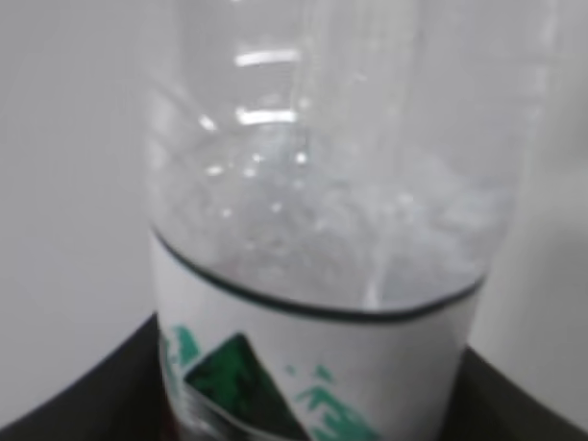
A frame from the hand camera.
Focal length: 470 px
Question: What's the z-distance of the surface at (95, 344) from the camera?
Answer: 30.8 cm

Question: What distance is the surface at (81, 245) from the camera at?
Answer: 31.1 cm

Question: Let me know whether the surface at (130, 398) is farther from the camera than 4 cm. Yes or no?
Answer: yes

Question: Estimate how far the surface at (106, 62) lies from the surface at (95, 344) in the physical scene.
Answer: 19.0 cm

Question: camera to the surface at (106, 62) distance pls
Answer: 32.7 cm

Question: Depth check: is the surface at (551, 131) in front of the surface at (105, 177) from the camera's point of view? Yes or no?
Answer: yes

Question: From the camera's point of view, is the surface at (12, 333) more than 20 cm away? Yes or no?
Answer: yes

